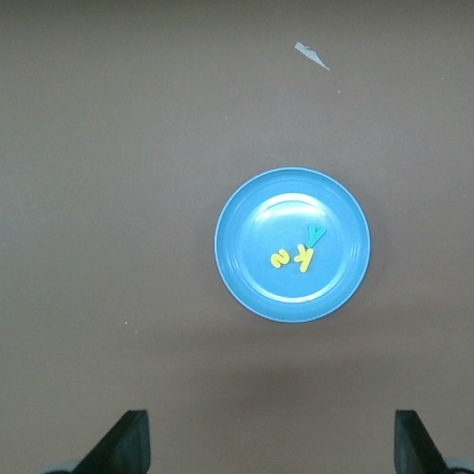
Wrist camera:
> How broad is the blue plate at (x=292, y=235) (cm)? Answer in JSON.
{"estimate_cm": 19.7}
